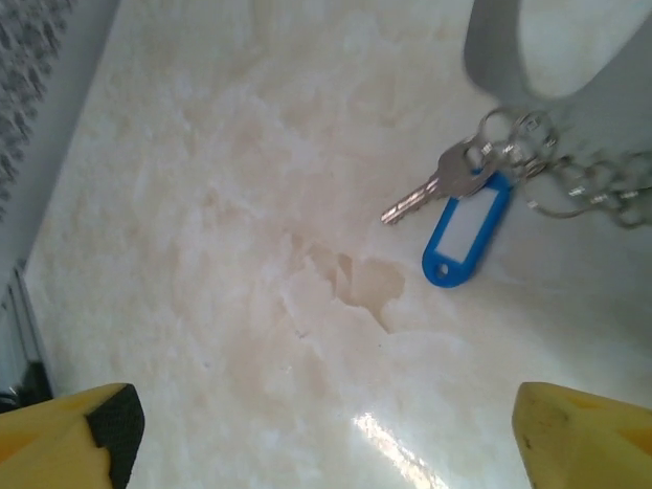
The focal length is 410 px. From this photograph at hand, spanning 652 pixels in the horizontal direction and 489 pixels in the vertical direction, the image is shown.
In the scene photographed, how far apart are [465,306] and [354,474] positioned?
0.277ft

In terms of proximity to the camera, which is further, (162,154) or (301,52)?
(162,154)

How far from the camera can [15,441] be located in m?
0.071

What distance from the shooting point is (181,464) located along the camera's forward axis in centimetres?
24.8

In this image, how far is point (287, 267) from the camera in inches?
8.68

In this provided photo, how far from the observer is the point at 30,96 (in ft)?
1.726

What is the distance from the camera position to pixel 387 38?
0.675ft

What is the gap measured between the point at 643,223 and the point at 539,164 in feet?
0.123

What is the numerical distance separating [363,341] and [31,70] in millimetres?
576

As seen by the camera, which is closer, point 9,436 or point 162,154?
point 9,436

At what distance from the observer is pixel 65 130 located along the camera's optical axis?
562 millimetres

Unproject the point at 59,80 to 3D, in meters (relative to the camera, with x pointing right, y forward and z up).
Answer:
(-0.349, 0.535, 0.215)

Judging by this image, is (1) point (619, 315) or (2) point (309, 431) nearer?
(1) point (619, 315)

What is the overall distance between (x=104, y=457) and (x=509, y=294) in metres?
0.129

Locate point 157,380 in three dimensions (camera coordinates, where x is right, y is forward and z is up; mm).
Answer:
(-118, 285, -95)

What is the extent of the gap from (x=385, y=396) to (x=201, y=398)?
0.432ft

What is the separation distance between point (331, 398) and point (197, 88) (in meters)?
0.264

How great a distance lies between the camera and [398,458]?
159 millimetres

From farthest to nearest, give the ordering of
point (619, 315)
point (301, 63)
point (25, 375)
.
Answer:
point (25, 375), point (301, 63), point (619, 315)

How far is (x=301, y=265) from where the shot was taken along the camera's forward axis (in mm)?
214

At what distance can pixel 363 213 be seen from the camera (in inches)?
7.64

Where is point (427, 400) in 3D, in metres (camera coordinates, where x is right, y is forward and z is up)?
(0.039, 0.156, -0.060)

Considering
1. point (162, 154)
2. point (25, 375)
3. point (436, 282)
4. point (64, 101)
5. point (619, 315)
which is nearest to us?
point (619, 315)
